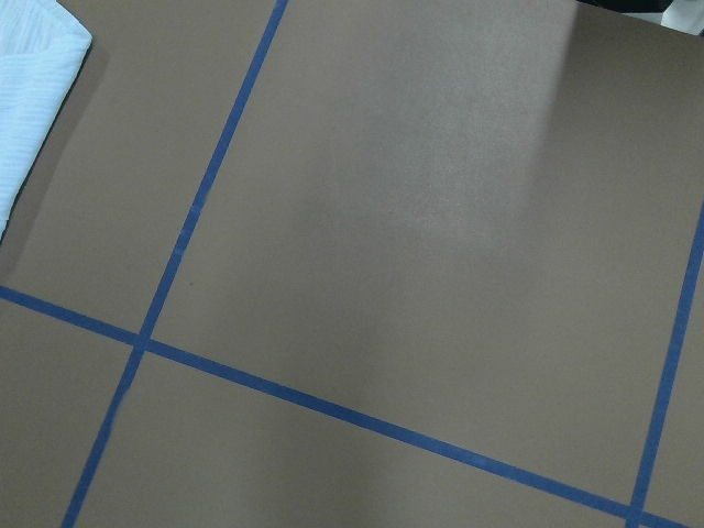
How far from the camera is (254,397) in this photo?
39.8cm

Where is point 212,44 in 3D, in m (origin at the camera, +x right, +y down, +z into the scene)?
(-0.125, -0.193, 0.451)

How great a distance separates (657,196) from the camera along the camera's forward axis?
16.40 inches

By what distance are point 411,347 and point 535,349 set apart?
0.096 metres

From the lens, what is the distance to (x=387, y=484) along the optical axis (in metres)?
0.385

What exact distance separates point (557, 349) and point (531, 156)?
0.522 ft

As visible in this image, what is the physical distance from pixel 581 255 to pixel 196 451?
1.119ft

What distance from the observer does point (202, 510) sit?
0.385 metres

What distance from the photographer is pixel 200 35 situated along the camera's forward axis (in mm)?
453

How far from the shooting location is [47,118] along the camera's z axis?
43.4 centimetres

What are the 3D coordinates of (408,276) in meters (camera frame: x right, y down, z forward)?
(0.045, 0.012, 0.411)

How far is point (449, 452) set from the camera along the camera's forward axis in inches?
15.24

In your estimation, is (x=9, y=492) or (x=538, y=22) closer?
(x=9, y=492)

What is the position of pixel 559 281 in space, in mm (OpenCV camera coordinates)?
(165, 15, 407)

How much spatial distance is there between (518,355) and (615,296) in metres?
0.092

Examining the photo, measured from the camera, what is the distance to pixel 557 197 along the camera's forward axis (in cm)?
41.9

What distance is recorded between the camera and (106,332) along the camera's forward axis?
410 millimetres

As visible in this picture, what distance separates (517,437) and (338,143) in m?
0.276

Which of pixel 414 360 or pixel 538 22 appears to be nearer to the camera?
pixel 414 360

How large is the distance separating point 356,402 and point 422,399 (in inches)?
2.02
